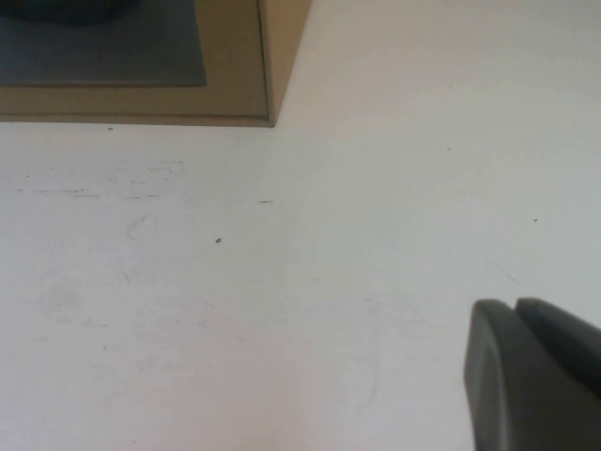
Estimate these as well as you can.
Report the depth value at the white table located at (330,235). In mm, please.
348 millimeters
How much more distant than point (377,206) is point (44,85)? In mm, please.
88 millimeters
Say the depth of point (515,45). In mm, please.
536 millimeters
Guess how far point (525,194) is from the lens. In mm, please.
366 millimeters
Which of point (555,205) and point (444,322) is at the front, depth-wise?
point (444,322)
